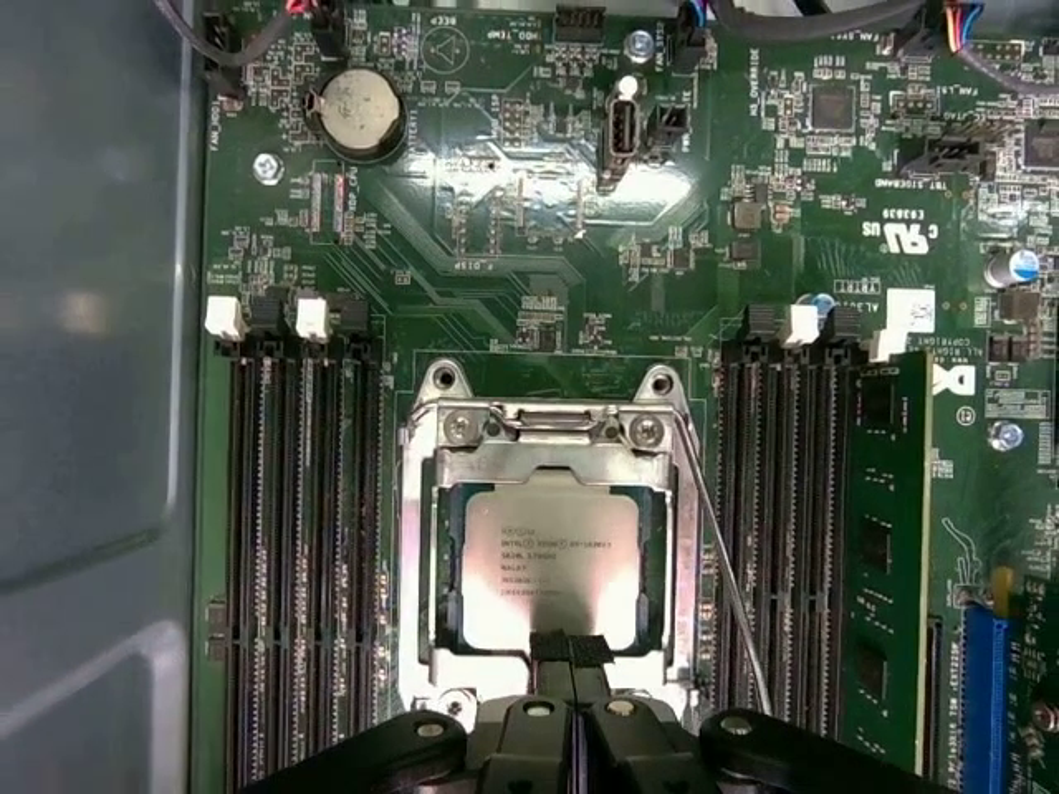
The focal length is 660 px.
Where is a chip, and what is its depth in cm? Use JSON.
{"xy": [833, 103], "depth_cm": 17.2}
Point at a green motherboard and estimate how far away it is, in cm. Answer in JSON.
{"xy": [523, 257], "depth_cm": 16.9}
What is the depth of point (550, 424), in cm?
16.2
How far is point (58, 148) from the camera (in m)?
0.117
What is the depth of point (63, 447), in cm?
12.0
